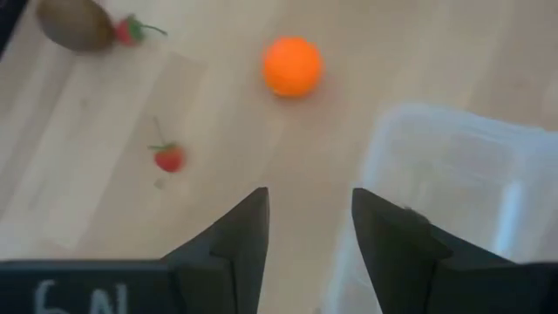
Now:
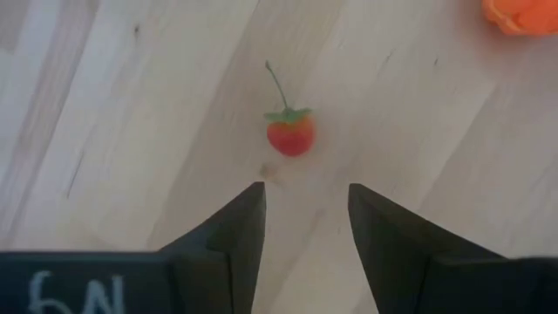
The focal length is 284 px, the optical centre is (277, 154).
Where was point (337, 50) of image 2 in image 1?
[197, 108]
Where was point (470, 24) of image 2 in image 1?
[267, 91]
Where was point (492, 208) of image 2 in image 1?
[293, 198]
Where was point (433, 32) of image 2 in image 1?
[248, 96]
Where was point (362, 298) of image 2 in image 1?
hidden
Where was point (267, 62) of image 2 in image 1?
[155, 116]
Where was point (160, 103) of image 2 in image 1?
[96, 144]
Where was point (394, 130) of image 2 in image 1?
[231, 153]
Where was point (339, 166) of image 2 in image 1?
[201, 177]
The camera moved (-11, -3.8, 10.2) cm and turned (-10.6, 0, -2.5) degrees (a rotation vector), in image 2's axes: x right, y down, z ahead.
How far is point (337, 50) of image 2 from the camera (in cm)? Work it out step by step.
In image 1: (197, 108)
Lens distortion: small
With the camera's turn undone = (197, 108) rotated by (10.6, 0, 2.5) degrees = (196, 48)
Shift in x = 196 − 337 = -141 px
Pixels from centre = 196 − 277 = -81 px
Depth = (focal length × move right − pixels from centre × move ahead) ÷ shift = (284 × (-11) − (-81) × 10.2) ÷ (-141) = (-3124 − (-826.2)) ÷ (-141) = -2297.8 ÷ (-141) = 16.3 cm
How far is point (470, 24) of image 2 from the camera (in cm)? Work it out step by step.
In image 1: (267, 91)
Lens distortion: small
With the camera's turn undone = (267, 91) rotated by (10.6, 0, 2.5) degrees = (271, 32)
Shift in x = 271 − 470 = -199 px
Pixels from centre = 271 − 277 = -6 px
Depth = (focal length × move right − pixels from centre × move ahead) ÷ shift = (284 × (-11) − (-6) × 10.2) ÷ (-199) = (-3124 − (-61.2)) ÷ (-199) = -3062.8 ÷ (-199) = 15.4 cm
